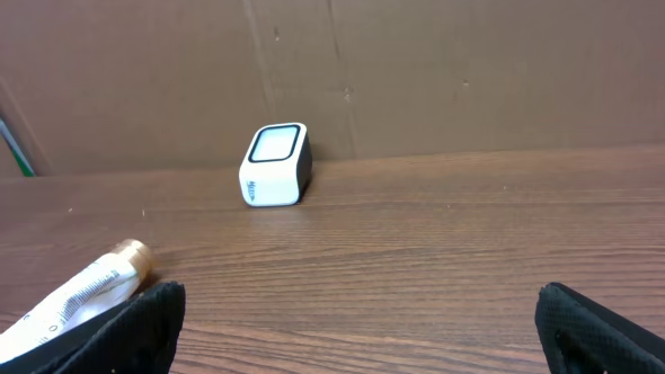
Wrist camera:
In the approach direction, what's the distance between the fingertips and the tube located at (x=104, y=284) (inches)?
8.2
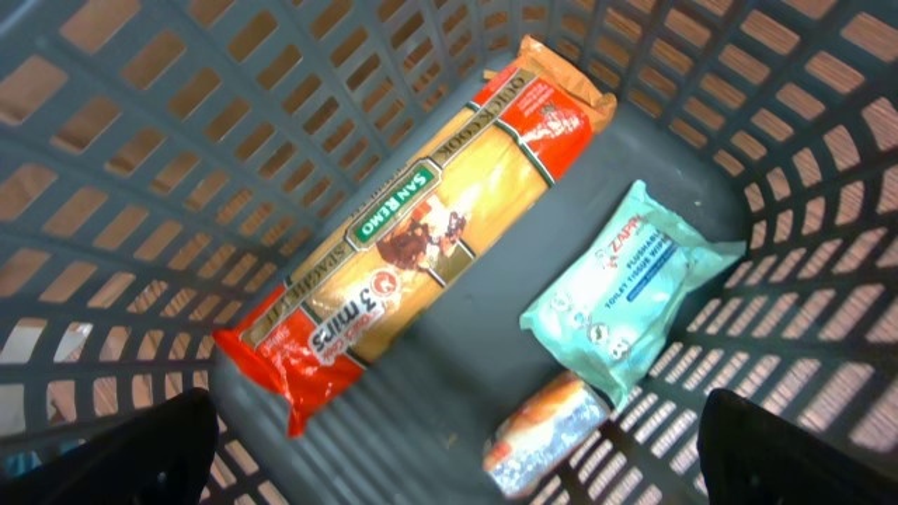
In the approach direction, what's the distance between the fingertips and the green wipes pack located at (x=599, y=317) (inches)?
6.7
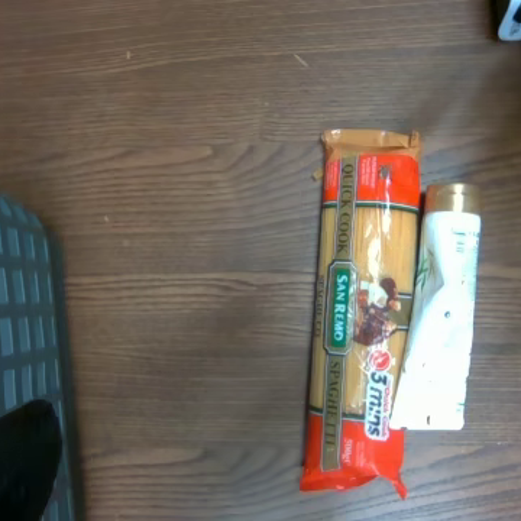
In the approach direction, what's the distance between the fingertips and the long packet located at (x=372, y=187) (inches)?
12.7
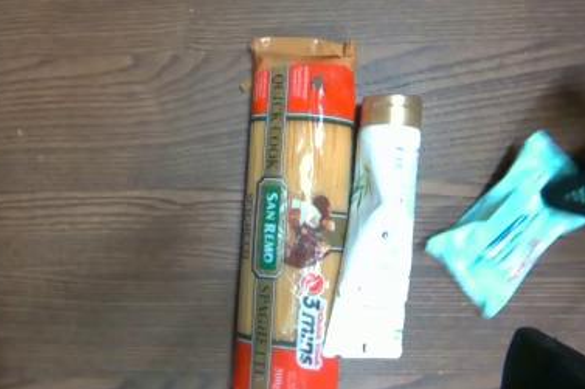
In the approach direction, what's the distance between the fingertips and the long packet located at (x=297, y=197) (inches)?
11.2
